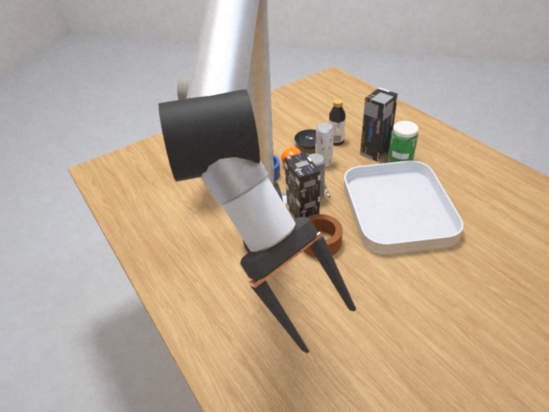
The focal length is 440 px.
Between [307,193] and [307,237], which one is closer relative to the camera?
[307,237]

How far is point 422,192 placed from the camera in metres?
1.263

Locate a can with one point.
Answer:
[324,141]

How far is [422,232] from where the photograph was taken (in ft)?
3.770

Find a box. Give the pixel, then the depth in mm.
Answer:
[378,123], 1298 mm

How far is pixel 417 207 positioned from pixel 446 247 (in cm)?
15.4

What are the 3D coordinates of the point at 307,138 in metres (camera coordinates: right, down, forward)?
(0.113, -0.230, 1.492)

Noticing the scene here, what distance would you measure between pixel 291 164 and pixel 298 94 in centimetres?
70.2

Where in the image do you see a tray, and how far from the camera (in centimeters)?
(401, 208), 122.0 centimeters

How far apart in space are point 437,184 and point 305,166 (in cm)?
41.1

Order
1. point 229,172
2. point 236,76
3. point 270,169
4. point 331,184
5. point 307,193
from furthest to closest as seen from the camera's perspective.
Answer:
1. point 331,184
2. point 307,193
3. point 270,169
4. point 236,76
5. point 229,172

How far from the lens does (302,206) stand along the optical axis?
1.143m

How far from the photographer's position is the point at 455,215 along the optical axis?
1.146 metres

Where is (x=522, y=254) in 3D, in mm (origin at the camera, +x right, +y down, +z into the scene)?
(609, 120, 1079)

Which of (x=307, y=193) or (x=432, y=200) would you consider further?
(x=432, y=200)

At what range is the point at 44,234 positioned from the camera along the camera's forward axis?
7.967 feet

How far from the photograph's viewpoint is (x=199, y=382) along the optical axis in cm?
88.8

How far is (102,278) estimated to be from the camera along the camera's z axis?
2.176m

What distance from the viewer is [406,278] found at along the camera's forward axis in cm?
104.8

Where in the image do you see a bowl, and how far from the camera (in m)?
(306, 138), 1.491 m

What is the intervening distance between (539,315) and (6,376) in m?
1.954
